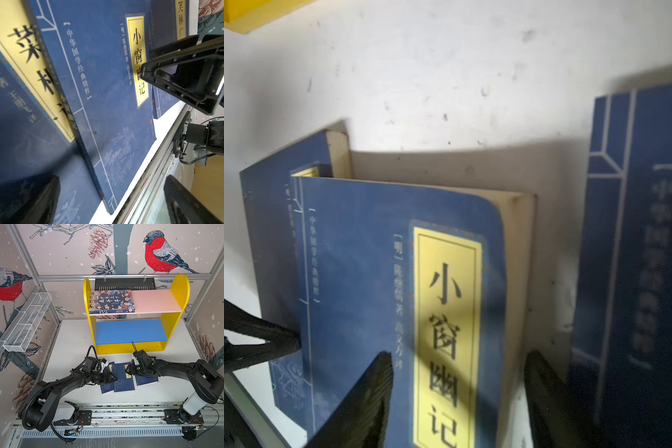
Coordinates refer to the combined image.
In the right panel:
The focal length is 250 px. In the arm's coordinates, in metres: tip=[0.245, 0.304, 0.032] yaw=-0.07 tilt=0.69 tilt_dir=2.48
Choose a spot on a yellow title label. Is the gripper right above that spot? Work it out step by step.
Yellow title label: pixel (448, 329)
Going straight down, the gripper lands at: (457, 363)
Offset right in the picture ≈ -0.002 m
Offset up in the picture ≈ 0.014 m
Picture right, in the arm's axes = (cos(yaw), sin(yaw)) = (cos(-0.07), sin(-0.07)) = (0.998, -0.070)
Picture up, in the arm's axes = (-sin(yaw), cos(yaw)) = (0.070, 0.998)
Move = offset right × picture right + offset up × picture up = -0.002 × (0.998, -0.070) + 0.014 × (0.070, 0.998) = (-0.001, 0.014) m
Goal = tip + move = (0.245, 0.304) + (-0.001, 0.014) = (0.244, 0.318) m
Distance to move = √((-0.001)² + 0.014²) = 0.014 m
Lined up (within 0.02 m)? 0.014 < 0.02, so yes
